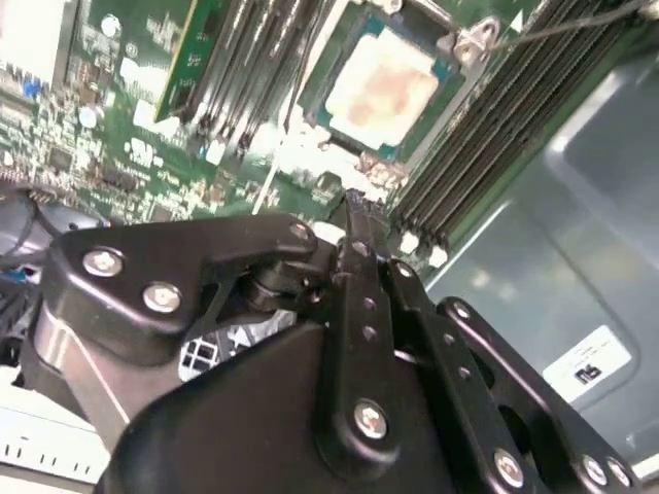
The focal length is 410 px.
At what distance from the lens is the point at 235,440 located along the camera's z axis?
5.6 centimetres

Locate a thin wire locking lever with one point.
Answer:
(577, 23)

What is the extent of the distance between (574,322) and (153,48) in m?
0.216

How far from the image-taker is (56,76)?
0.189 m

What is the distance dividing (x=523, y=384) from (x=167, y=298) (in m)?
0.084

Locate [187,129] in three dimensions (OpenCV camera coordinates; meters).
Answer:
(-0.067, -0.056, 0.197)

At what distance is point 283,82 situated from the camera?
0.194 m

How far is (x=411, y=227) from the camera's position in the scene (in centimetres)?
23.2

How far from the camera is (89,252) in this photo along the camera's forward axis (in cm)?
6.9

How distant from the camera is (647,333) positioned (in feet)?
0.438

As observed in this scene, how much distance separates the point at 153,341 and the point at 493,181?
20.5cm

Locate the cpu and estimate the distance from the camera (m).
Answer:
(386,81), 0.188 m

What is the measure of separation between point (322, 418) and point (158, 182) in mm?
198

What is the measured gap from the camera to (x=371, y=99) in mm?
193

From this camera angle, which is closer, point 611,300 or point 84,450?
point 611,300

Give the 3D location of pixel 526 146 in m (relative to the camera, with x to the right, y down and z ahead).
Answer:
(0.104, -0.052, 0.213)

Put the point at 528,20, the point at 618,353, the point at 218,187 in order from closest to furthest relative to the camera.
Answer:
the point at 618,353, the point at 528,20, the point at 218,187

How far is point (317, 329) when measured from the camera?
84 mm

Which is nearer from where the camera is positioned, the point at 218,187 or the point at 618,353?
the point at 618,353
